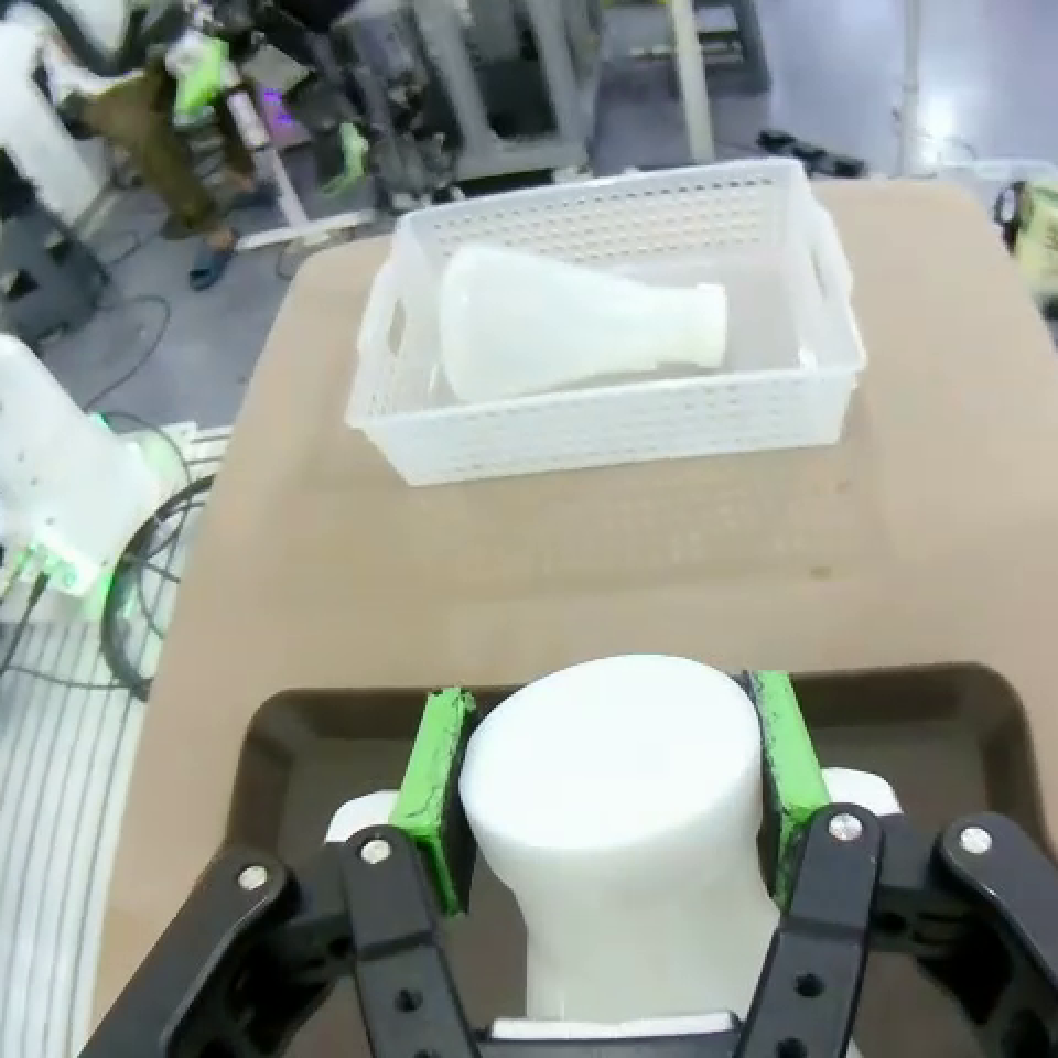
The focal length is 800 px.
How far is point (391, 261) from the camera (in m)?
0.505
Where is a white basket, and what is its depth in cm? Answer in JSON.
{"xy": [743, 225], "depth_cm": 53.5}
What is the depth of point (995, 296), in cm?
49.8
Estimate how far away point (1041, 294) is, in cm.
148.1
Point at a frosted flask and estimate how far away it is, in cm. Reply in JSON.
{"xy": [527, 320], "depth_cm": 44.7}
